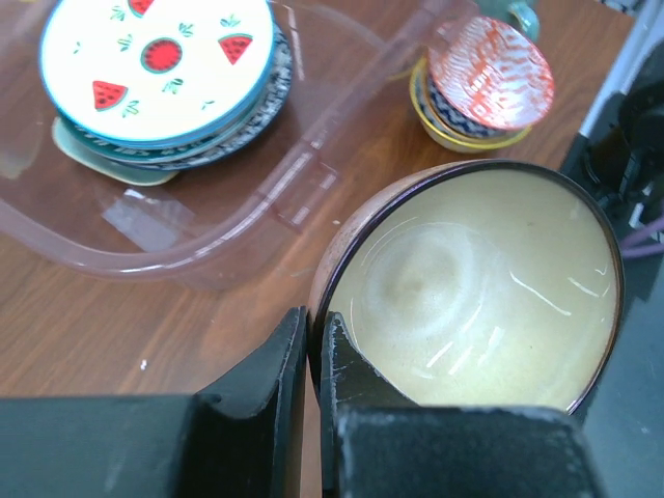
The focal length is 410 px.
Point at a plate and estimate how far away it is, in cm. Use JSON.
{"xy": [135, 70], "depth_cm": 36.0}
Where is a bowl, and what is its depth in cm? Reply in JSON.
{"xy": [494, 77], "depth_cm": 37.3}
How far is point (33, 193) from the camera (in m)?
0.390
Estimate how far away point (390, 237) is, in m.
0.180
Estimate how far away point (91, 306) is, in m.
0.359
